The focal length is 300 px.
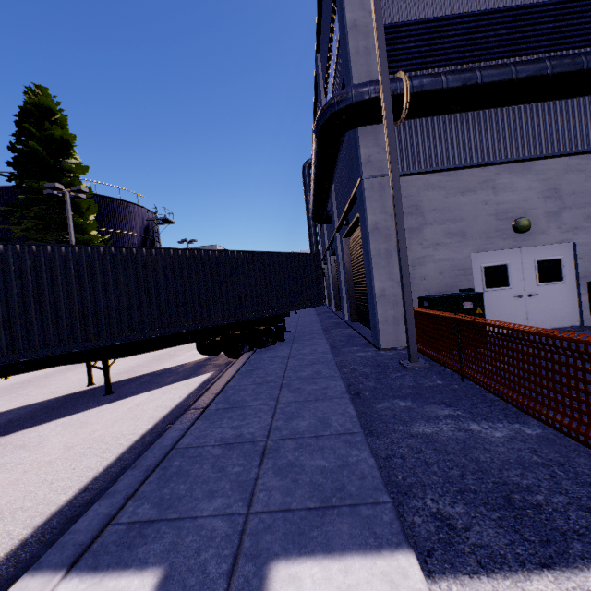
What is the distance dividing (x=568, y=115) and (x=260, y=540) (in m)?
12.5

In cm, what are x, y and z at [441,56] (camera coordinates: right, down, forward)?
(430, -702, 869)

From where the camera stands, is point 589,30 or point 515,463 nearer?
point 515,463

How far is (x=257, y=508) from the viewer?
8.59 ft

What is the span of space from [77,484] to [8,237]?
2700cm

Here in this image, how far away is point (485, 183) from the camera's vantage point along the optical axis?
28.5 feet

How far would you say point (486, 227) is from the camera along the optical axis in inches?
343

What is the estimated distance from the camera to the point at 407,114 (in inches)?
301

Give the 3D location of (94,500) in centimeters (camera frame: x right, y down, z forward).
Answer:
(-223, 228, 328)

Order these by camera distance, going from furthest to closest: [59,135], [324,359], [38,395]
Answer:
1. [59,135]
2. [38,395]
3. [324,359]

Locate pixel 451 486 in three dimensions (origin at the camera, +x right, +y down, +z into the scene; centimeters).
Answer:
(149, 183, 283)

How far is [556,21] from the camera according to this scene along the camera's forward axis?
28.0 feet

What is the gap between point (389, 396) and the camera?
17.1 ft

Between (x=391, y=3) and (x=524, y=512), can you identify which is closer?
(x=524, y=512)

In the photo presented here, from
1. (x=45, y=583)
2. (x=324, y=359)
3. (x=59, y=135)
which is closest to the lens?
(x=45, y=583)

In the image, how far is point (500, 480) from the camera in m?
2.84

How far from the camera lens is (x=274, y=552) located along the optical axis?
2150 mm

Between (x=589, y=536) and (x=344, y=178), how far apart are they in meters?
12.6

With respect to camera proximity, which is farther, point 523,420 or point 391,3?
point 391,3

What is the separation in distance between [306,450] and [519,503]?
203 centimetres

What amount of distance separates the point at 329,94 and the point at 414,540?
58.8ft

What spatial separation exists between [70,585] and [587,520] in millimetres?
3862

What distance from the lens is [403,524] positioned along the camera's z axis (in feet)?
8.03
